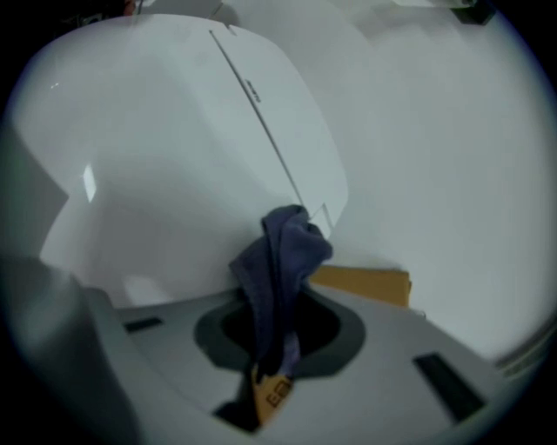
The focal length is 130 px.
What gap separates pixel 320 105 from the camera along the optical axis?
298mm

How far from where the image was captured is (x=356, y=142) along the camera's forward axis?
30.2cm

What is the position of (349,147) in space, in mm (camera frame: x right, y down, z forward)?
(196, -208, 321)

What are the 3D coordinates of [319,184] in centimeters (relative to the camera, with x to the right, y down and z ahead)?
(5.6, -5.1, 18.0)

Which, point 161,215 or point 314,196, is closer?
point 161,215

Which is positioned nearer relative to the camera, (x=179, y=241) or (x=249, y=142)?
(x=179, y=241)

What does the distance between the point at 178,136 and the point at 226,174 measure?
4.3 centimetres

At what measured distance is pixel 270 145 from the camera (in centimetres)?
12.0

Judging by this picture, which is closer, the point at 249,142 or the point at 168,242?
the point at 168,242

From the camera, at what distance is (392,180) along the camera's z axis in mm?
291

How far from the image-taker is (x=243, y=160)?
100 mm

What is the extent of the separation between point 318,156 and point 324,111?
254 mm

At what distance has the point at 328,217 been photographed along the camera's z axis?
19.1 cm

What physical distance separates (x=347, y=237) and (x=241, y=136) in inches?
18.99

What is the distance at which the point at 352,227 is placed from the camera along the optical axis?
0.431 meters

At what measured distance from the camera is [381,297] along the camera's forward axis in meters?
0.318

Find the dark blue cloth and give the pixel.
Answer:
(281, 253)

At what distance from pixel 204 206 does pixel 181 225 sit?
0.062 ft
